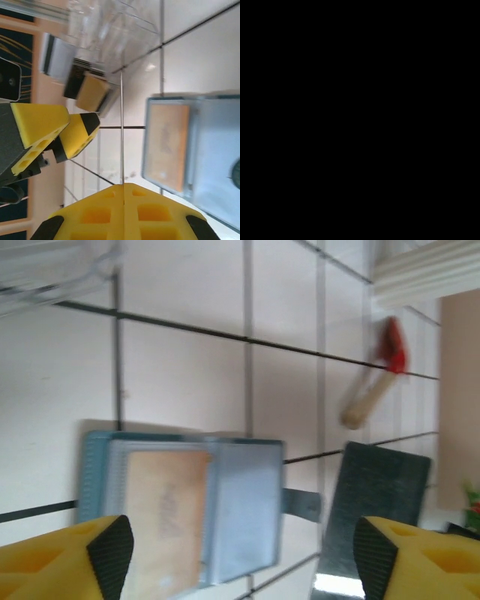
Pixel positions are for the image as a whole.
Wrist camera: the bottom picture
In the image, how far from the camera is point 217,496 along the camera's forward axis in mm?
199

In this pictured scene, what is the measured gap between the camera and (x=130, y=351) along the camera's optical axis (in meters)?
0.166

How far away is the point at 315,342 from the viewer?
0.940 ft

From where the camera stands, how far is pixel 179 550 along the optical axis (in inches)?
6.95

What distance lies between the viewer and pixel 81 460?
0.151 metres

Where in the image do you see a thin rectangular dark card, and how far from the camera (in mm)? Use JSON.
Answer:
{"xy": [379, 499], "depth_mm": 147}

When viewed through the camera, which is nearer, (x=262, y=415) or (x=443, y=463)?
(x=262, y=415)

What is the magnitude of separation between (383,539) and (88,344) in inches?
6.07

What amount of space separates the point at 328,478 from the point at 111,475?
0.226m

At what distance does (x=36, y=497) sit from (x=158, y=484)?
57mm

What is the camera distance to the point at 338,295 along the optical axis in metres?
0.310

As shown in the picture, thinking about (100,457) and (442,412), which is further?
(442,412)

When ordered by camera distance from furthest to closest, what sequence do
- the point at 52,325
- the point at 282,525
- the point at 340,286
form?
the point at 340,286 > the point at 282,525 > the point at 52,325

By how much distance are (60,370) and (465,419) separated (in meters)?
0.679

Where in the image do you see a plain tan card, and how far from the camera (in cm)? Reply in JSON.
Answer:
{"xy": [165, 514], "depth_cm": 16.9}

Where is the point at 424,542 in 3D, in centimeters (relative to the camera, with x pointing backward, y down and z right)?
(-7.2, 3.0, 4.6)

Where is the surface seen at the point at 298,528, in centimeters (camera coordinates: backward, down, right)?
(-27.5, 10.0, 5.5)

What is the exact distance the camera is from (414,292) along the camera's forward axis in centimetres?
33.6

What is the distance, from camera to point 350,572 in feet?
0.472
